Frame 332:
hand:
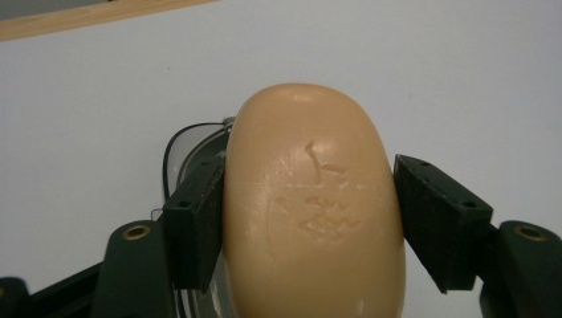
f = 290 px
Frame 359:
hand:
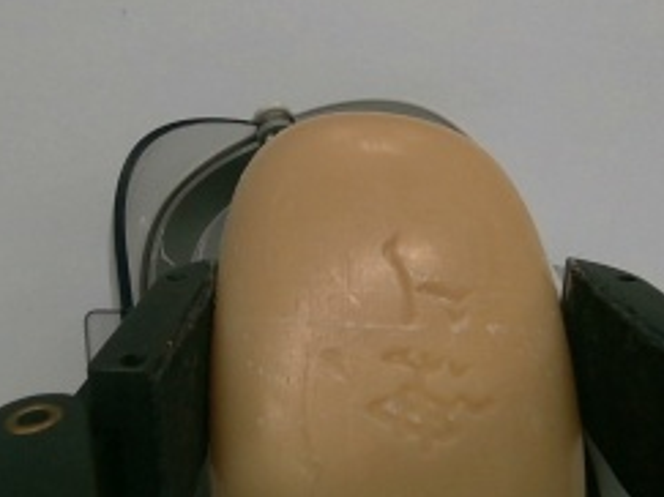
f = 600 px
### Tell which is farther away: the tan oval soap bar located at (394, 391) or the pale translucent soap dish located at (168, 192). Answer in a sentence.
Between the tan oval soap bar located at (394, 391) and the pale translucent soap dish located at (168, 192), the more distant from the lens is the pale translucent soap dish.

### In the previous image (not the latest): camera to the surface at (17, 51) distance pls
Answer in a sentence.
As far as I can tell, the surface at (17, 51) is 26.5 cm from the camera.

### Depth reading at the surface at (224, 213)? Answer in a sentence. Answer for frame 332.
The camera is separated from the surface at (224, 213) by 8.6 cm.

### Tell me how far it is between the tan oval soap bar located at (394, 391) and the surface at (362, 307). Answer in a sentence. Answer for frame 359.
The Euclidean distance from the tan oval soap bar located at (394, 391) to the surface at (362, 307) measures 1.3 cm.

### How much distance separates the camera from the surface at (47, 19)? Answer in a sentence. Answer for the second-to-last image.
Seen from the camera, the surface at (47, 19) lies at a depth of 30.3 cm.

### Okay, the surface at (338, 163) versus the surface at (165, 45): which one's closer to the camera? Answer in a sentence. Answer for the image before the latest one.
Of the surface at (338, 163) and the surface at (165, 45), the one in front from the camera's view is the surface at (338, 163).

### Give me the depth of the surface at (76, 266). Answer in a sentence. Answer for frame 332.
The camera sees the surface at (76, 266) at a depth of 16.9 cm.

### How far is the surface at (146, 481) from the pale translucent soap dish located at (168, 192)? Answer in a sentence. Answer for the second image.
The segment joining the surface at (146, 481) and the pale translucent soap dish located at (168, 192) has a length of 8.5 cm.

